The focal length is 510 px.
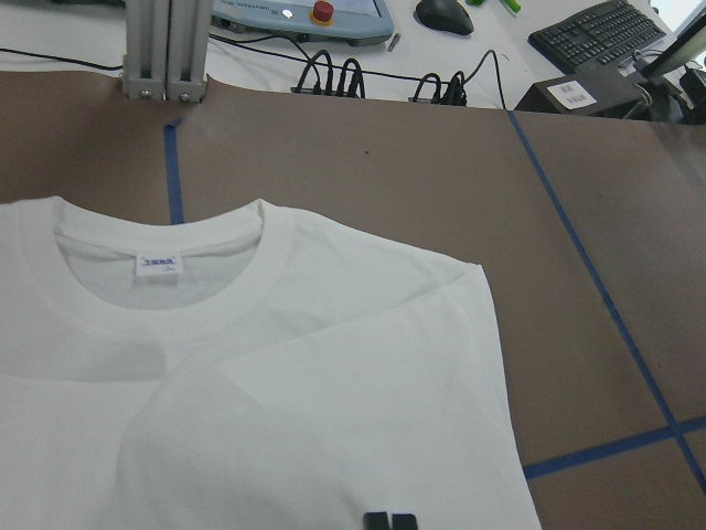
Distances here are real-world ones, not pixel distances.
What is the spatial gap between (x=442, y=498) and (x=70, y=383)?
0.25m

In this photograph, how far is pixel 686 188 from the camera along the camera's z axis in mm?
675

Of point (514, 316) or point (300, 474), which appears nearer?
point (300, 474)

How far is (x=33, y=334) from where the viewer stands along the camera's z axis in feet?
1.06

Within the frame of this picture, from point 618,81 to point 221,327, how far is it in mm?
801

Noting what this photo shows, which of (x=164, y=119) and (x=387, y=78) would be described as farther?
(x=387, y=78)

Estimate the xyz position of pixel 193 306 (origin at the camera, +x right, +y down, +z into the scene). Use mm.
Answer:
(-115, 28, 368)

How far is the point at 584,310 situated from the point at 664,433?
0.405ft

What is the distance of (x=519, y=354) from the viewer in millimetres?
439

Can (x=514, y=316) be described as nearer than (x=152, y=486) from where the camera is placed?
No

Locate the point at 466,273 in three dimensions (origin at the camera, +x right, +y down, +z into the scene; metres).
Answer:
(0.103, 0.005, 0.468)

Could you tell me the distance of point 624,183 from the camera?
2.073ft

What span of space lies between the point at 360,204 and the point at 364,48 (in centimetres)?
42.1

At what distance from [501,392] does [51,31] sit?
639 millimetres

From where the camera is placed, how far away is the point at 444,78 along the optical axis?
0.81m

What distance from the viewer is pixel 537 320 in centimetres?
46.7

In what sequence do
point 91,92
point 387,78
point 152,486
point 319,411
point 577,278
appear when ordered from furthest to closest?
1. point 387,78
2. point 577,278
3. point 91,92
4. point 319,411
5. point 152,486

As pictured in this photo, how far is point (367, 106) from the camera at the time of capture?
21.70 inches

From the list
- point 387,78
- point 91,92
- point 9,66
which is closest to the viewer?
point 91,92

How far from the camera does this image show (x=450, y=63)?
2.757 ft

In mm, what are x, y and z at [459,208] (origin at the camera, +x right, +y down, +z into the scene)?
(106, -60, 513)

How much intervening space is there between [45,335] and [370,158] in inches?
12.56

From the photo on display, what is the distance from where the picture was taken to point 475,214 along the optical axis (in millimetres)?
516
